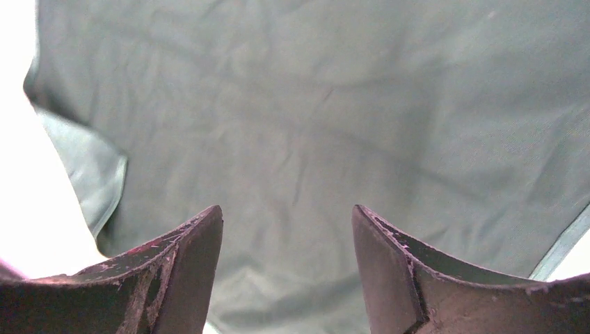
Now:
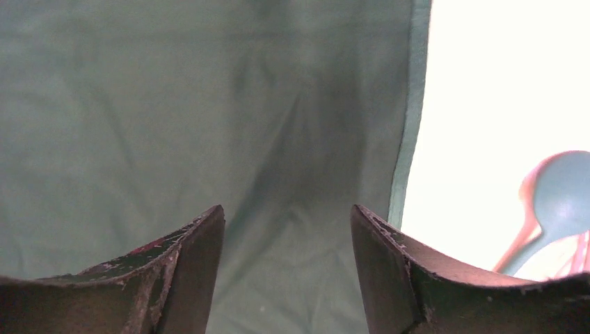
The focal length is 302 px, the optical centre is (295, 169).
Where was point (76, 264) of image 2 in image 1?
[234, 219]
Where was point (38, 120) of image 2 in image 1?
[260, 107]
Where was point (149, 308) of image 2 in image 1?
on the gripper
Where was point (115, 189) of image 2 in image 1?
[291, 174]
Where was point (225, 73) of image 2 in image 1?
[422, 115]
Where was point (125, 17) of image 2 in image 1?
[360, 53]
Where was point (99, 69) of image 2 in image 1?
[322, 85]
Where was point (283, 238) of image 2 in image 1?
hidden
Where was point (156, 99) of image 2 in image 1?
[356, 119]
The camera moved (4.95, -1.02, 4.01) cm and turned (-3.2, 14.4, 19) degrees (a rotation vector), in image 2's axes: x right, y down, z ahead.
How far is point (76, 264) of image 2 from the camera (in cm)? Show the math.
Match in image 1: (234, 219)
Lens distortion: small
Without the rotation = (234, 219) rotated by (3.2, -14.4, -19) degrees = (171, 237)
Disparity in x = 171 - 76 = 95 px
Pixels from centre = 171 - 295 = -124 px
Depth = (focal length * move right - pixels from centre * move ahead) / disparity = (302 * 4.95 - (-124) * 4.01) / 95 = (1494.9 - (-497.24)) / 95 = 1992.14 / 95 = 21.0 cm
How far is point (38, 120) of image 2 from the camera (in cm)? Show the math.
Match in image 1: (260, 107)
Lens distortion: small
Without the rotation = (260, 107) rotated by (3.2, -14.4, -19) degrees = (156, 114)
Disparity in x = 156 - 38 = 118 px
Pixels from centre = 156 - 295 = -139 px
Depth = (focal length * move right - pixels from centre * move ahead) / disparity = (302 * 4.95 - (-139) * 4.01) / 118 = (1494.9 - (-557.39)) / 118 = 2052.29 / 118 = 17.4 cm
